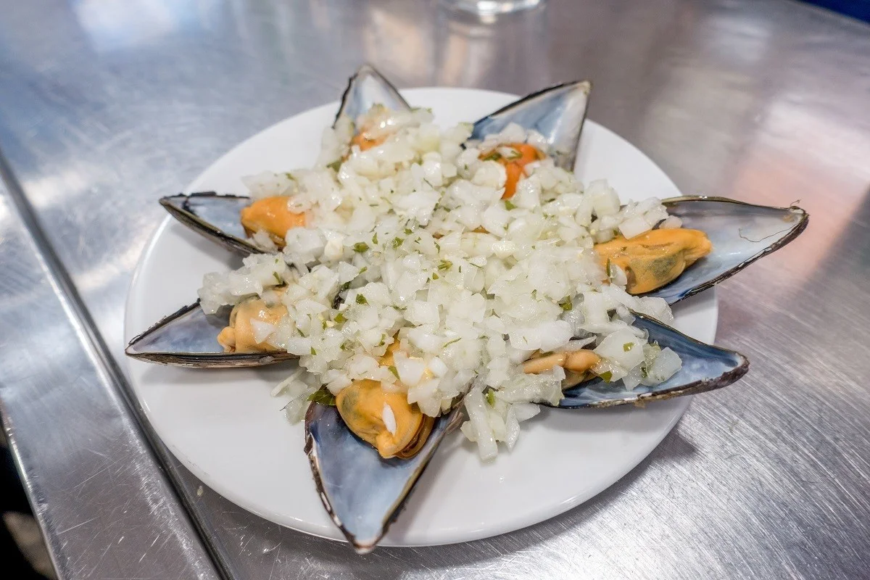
**Question:** Guess how far the mussel near (197, 341) is from the lens. (Unit: m) Just the number.
**Answer:** 0.234

**Question:** What's the depth of the mussel shell near (684, 382) in this frame (m)? Just the number.
**Answer:** 0.202

**Question:** how far away is the diced onion pile from the camera in this shot
(Unit: m) Just the number.
**Answer:** 0.233

**Question:** What's the distance from my viewpoint to the white ceramic plate (m)? Just the number.
**Answer:** 0.204

**Question:** Estimate the distance between the camera and the point at (474, 196). (Unit: m) Just the number.
**Answer:** 0.259

